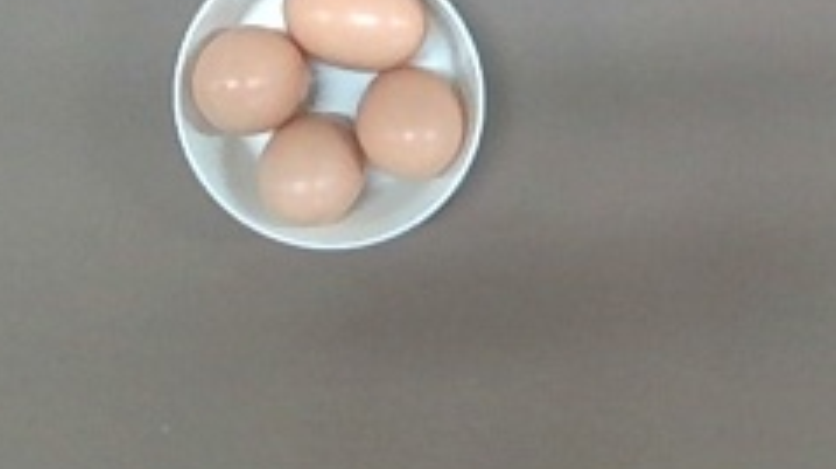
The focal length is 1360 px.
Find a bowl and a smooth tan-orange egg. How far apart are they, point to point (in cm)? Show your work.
Bowl: at (225, 159), depth ≈ 53.8 cm
Smooth tan-orange egg: at (414, 113), depth ≈ 52.0 cm
Gap across the image ≈ 7.8 cm
Depth gap = 53.8 - 52.0 = 1.8 cm
Total distance = sqrt(gap across the image^2 + depth gap^2) = sqrt(7.8^2 + 1.8^2) = 8.0 cm
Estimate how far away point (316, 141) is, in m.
0.524
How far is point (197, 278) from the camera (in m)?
0.582
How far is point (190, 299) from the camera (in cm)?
58.3
